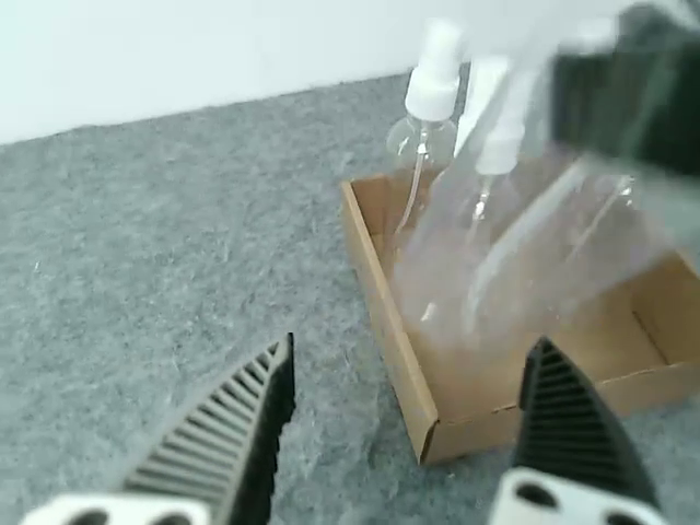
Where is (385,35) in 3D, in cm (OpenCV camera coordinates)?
(3.8, -24.1, 51.8)

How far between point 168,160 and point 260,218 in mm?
124

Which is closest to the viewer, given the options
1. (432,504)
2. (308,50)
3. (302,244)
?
(432,504)

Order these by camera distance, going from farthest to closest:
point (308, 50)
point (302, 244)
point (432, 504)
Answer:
point (308, 50) → point (302, 244) → point (432, 504)

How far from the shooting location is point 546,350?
117 mm

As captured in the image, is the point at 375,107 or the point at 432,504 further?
the point at 375,107

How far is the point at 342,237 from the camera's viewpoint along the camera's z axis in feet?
1.20

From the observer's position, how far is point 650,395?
25.7 cm

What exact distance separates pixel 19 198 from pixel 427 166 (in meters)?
0.35

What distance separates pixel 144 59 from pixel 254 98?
11.0 cm

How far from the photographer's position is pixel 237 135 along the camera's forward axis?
46.4 cm

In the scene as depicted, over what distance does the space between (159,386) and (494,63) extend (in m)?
0.25

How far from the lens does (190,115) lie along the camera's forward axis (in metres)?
0.49

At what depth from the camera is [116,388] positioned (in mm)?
293

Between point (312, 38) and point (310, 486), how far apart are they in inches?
16.78

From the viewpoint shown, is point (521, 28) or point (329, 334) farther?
point (521, 28)

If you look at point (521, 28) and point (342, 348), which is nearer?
point (342, 348)

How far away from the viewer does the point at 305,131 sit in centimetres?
46.2

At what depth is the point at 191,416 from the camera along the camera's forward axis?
0.09 m

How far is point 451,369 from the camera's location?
0.29 m

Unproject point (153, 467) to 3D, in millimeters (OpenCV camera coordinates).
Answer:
(-32, 33, 82)

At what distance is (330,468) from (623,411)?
157mm

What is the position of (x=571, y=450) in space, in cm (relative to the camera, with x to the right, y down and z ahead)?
(3.8, 3.2, 8.5)
